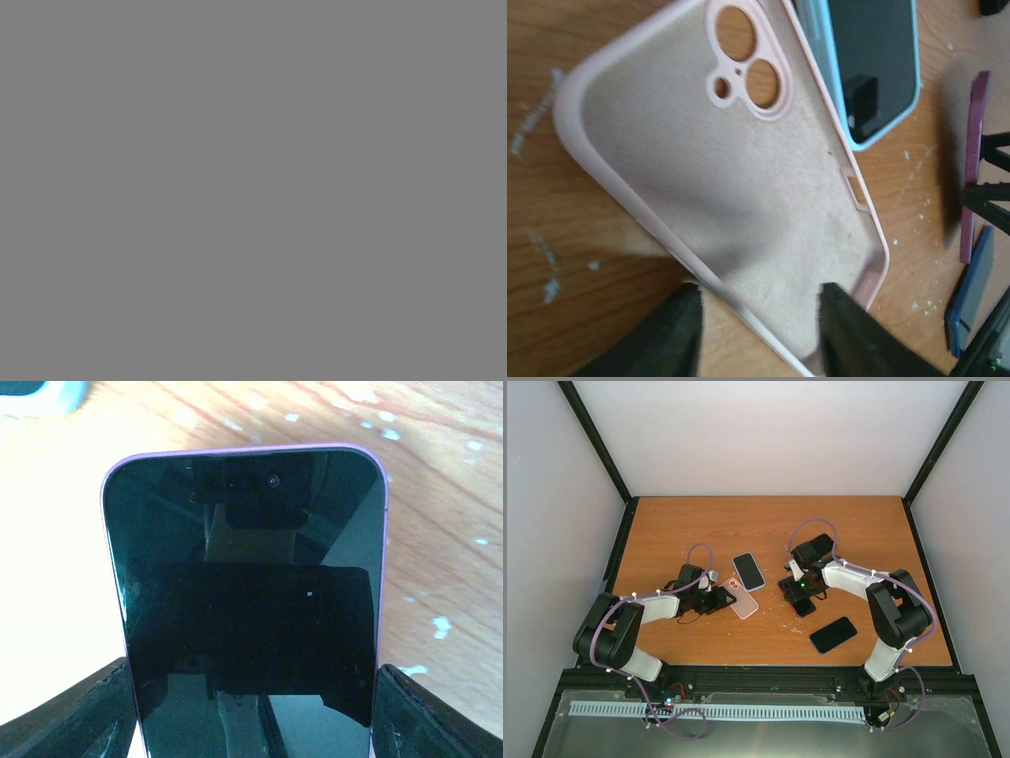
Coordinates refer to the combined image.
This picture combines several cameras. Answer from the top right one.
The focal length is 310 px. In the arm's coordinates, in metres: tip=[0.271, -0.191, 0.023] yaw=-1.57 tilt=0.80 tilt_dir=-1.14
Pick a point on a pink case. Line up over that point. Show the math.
Pink case: pixel (735, 172)
Going straight down, the gripper lands at: (734, 288)
Offset right in the image ≈ 0.003 m
Offset up in the image ≈ 0.039 m
Image right, in the arm's axes = (cos(yaw), sin(yaw)) = (cos(-1.57), sin(-1.57)) = (0.001, -1.000)
Image up, in the arm's axes = (-sin(yaw), cos(yaw)) = (1.000, 0.001)
Move = offset right × image right + offset up × image up = 0.003 × (0.001, -1.000) + 0.039 × (1.000, 0.001) = (0.039, -0.003) m
Goal = tip + move = (0.271, -0.191) + (0.039, -0.003) = (0.310, -0.194) m
Distance to move = √(0.039² + (-0.003)²) = 0.039 m
Lined up before the move (within 0.02 m)? 0.039 ≥ 0.02, so no
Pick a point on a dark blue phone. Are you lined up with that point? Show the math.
Dark blue phone: pixel (971, 295)
Going straight down, the gripper lands at: (734, 288)
Offset right in the image ≈ 0.303 m
Offset up in the image ≈ -0.103 m
Image right, in the arm's axes = (cos(yaw), sin(yaw)) = (cos(-1.57), sin(-1.57)) = (0.001, -1.000)
Image up, in the arm's axes = (-sin(yaw), cos(yaw)) = (1.000, 0.001)
Move = offset right × image right + offset up × image up = 0.303 × (0.001, -1.000) + (-0.103) × (1.000, 0.001) = (-0.103, -0.303) m
Goal = tip + move = (0.271, -0.191) + (-0.103, -0.303) = (0.168, -0.494) m
Distance to move = √((-0.103)² + (-0.303)²) = 0.320 m
Lined up (within 0.02 m)? 0.320 ≥ 0.02, so no
